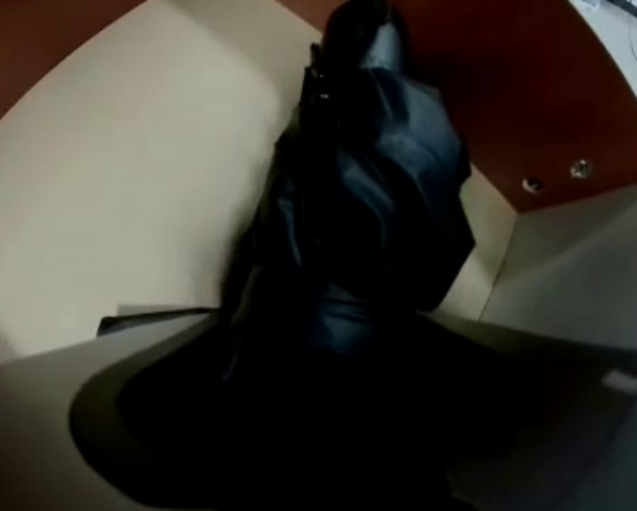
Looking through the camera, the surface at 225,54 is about 11 cm away.
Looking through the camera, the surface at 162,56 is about 11 cm away.
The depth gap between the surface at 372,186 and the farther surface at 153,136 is 4 cm.
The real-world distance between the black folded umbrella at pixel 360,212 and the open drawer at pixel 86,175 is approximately 13 cm.
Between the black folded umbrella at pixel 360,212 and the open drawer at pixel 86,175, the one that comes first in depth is the black folded umbrella.
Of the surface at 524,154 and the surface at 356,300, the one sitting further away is the surface at 524,154.
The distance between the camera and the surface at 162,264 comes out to 11 cm.
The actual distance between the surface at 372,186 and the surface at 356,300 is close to 4 cm.
